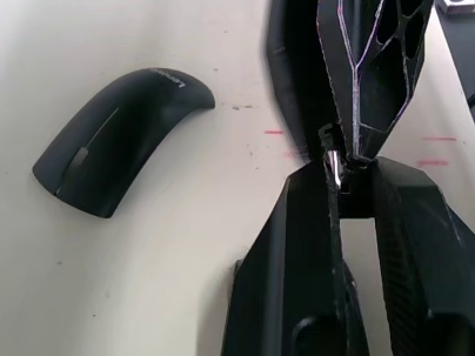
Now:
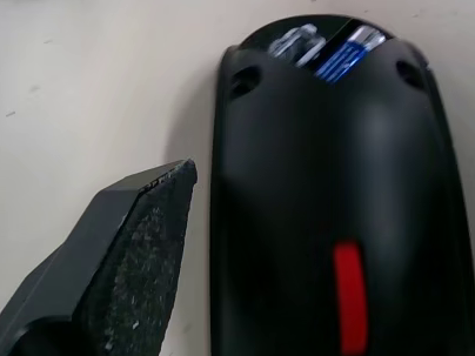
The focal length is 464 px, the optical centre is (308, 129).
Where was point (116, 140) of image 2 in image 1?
[165, 331]
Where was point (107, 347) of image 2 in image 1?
on the gripper
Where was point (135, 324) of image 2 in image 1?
on the gripper
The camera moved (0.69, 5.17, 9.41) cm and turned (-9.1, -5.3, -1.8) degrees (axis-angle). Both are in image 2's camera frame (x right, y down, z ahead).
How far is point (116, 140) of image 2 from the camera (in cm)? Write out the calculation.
Match in image 1: (165, 331)
Lens distortion: small
With the camera's turn undone = (165, 331) rotated by (9.1, 5.3, 1.8) degrees = (212, 241)
Parallax in y = 241 - 140 = 101 px
Pixels from centre = 241 - 129 = 112 px
Depth = (focal length * move down - pixels from centre * move ahead) / parallax = (464 * 5.17 - 112 * 9.41) / 101 = (2398.88 - 1053.92) / 101 = 1344.96 / 101 = 13.3 cm
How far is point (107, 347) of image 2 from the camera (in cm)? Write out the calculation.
Match in image 1: it moves with the camera, so can't triangulate
Estimated depth ≈ 5.8 cm
